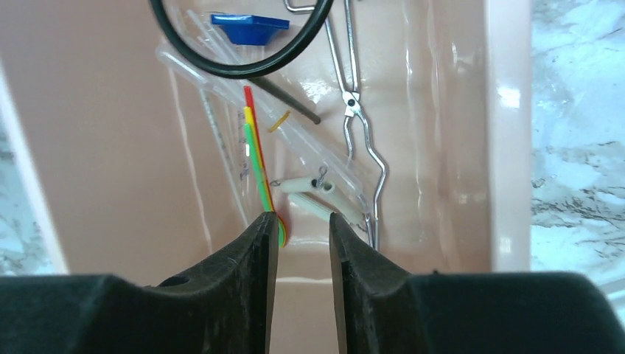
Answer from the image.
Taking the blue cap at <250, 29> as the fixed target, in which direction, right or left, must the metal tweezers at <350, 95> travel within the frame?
Left
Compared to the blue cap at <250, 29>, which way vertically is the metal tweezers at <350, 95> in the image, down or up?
Down
